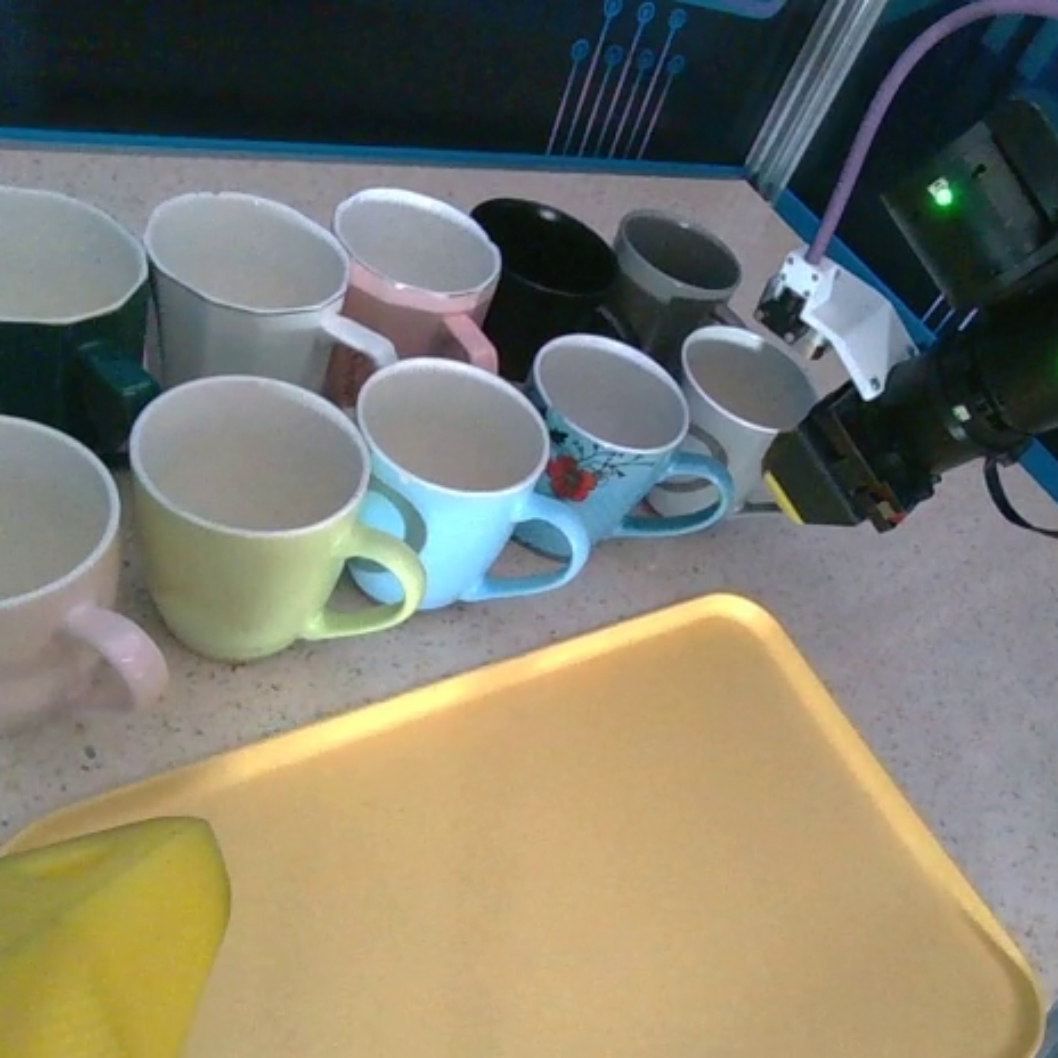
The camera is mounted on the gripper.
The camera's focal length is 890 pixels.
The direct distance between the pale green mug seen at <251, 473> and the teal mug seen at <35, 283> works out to 12 centimetres.
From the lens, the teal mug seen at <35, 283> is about 35 centimetres away.
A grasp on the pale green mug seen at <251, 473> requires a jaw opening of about 8 centimetres.
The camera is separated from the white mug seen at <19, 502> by 30 centimetres.
